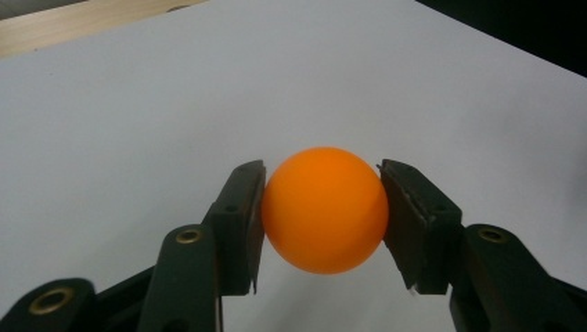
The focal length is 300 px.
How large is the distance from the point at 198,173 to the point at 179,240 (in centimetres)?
13.0

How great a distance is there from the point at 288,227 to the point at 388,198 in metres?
0.03

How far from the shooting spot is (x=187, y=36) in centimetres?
28.0

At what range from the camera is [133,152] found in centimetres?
19.5

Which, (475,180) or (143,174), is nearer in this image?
(143,174)

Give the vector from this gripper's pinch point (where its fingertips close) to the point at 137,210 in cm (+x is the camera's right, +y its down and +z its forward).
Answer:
(-9.9, 1.8, 5.8)

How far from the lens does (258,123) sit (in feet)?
0.74

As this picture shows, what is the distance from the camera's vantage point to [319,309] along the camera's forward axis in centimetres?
15.3

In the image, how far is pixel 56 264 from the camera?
149mm

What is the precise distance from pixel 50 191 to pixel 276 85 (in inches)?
6.80

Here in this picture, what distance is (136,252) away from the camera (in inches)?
6.21

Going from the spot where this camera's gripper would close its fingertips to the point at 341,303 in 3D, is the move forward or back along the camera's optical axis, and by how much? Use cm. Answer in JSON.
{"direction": "forward", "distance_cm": 4.2}

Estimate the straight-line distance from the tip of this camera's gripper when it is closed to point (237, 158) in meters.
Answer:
0.10

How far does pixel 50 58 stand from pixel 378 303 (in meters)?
0.30

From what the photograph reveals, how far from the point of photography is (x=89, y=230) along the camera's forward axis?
0.16 m

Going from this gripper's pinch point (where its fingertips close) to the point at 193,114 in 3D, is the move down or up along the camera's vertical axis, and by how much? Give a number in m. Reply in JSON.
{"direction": "up", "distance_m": 0.046}

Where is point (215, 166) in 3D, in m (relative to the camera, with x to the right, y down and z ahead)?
(-0.051, 0.000, 0.197)

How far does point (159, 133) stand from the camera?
0.681 ft

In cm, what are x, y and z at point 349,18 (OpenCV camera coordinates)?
(6.4, -17.1, 34.6)

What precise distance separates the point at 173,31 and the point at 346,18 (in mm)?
190

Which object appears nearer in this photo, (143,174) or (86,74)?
(143,174)

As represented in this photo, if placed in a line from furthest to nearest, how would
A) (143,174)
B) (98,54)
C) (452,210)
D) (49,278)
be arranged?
(98,54)
(143,174)
(49,278)
(452,210)

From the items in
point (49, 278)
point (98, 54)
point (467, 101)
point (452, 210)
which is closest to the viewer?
point (452, 210)

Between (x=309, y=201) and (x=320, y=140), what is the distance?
0.503ft

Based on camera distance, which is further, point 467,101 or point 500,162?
point 467,101

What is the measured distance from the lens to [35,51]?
0.783 ft

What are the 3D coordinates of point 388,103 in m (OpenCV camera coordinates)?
(0.083, -0.055, 0.262)
